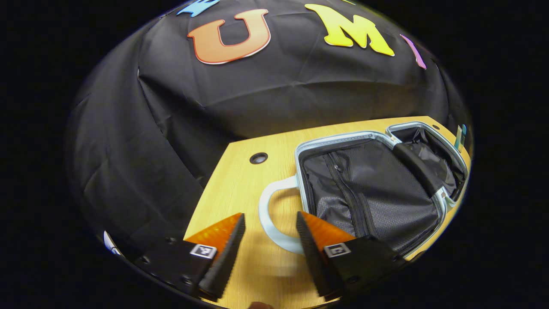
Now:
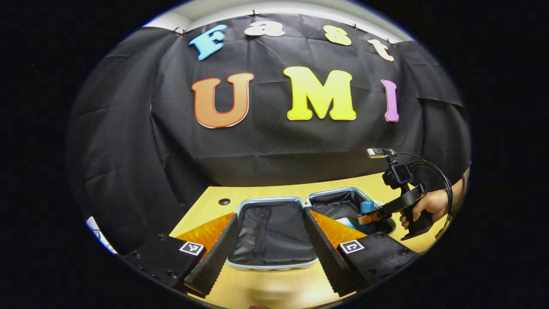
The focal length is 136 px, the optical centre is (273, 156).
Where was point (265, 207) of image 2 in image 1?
[335, 153]
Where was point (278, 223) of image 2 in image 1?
[367, 174]
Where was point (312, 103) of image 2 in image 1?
[348, 33]
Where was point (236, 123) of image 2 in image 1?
[258, 51]
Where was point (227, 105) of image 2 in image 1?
[239, 37]
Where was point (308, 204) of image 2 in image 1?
[395, 140]
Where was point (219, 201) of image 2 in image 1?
[251, 160]
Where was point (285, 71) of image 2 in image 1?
[306, 5]
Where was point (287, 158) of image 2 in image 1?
[334, 90]
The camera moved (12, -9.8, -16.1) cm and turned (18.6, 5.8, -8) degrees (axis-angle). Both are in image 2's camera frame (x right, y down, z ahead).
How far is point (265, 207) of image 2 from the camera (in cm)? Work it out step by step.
Match in image 1: (335, 153)
Lens distortion: too large to triangulate
Estimated depth ~ 41.1 cm
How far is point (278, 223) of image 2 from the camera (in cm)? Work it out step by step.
Match in image 1: (367, 174)
Lens distortion: too large to triangulate
Estimated depth ~ 34.4 cm
